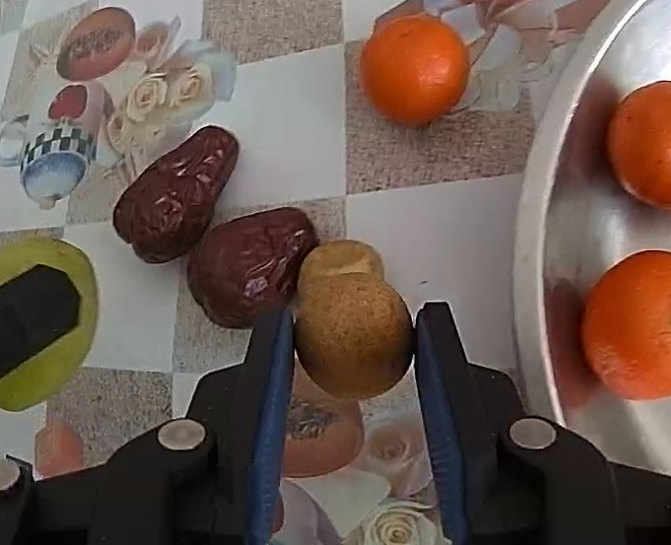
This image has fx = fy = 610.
(1) Tell me the distance between the camera and the point at <563, 444>. Give it in centimeters. Format: JSON
Solution: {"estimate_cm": 8.0}
(2) what depth is the point at <271, 128> at
Give it in centimeters. Format: JSON
Solution: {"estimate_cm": 21.8}
(3) the depth at the point at <91, 415> (centimeters)? Format: JSON
Solution: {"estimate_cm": 22.0}
(4) what is distance of the point at <411, 279> to the camera
Give it in centimeters. Format: JSON
Solution: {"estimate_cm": 18.9}
(5) the depth at the point at <198, 150> (centimeters)? Format: JSON
Solution: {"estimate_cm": 20.5}
(6) Is it more than 30 centimetres from the camera to the point at <668, 76>? Format: JSON
Solution: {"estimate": false}
